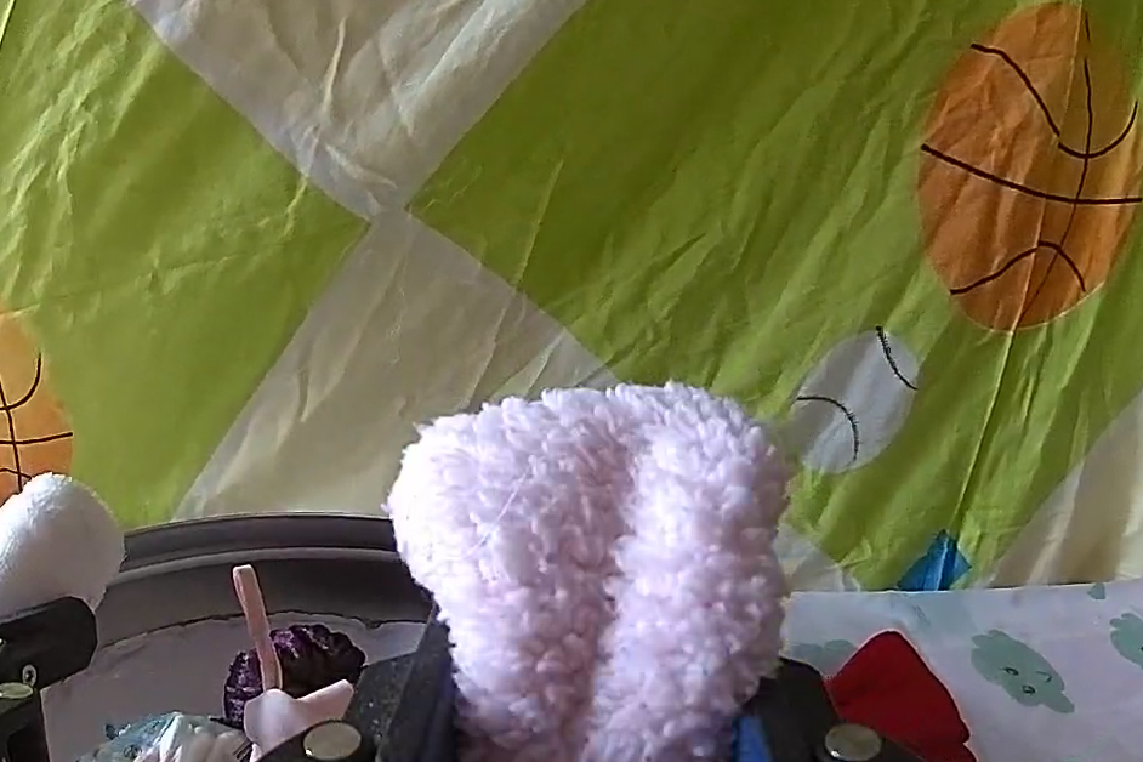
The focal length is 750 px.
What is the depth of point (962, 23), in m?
0.279
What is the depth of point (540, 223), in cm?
31.0
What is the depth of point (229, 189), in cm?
28.2
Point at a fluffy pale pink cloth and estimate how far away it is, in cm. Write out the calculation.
Position in the image: (586, 538)
Edges: (442, 615), (782, 615)
Size in pixels = 782 − 442 = 340 px
Physical size ≈ 4.7 cm
Depth = focal length × physical size ÷ size in pixels = 750 × 4.7 ÷ 340 = 10.4 cm
